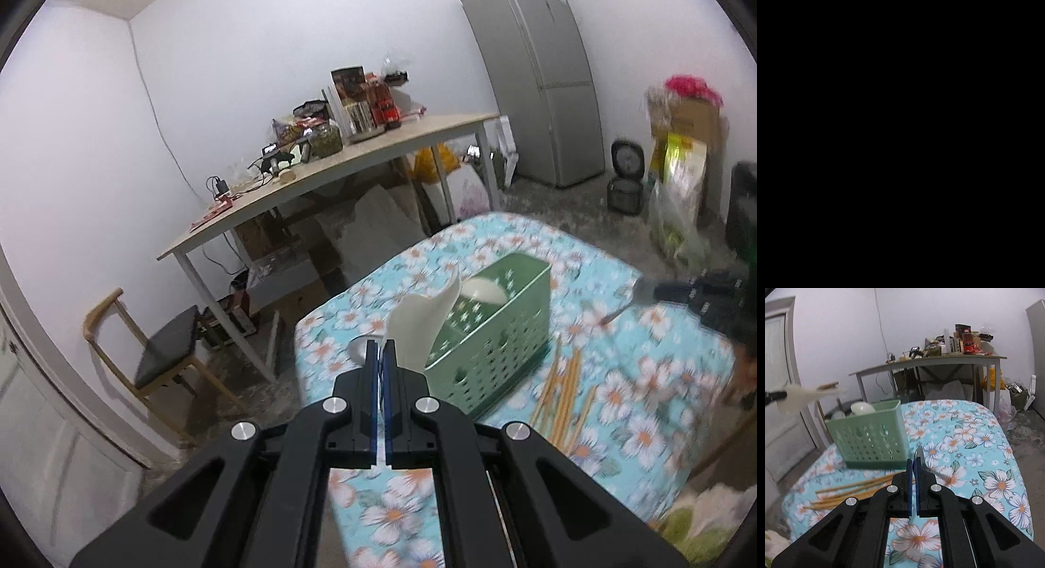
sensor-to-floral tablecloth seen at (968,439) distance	32 centimetres
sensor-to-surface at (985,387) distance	136 centimetres
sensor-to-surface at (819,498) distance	24 centimetres
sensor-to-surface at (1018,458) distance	74 centimetres
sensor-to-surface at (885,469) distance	30 centimetres
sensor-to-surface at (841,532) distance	4 centimetres
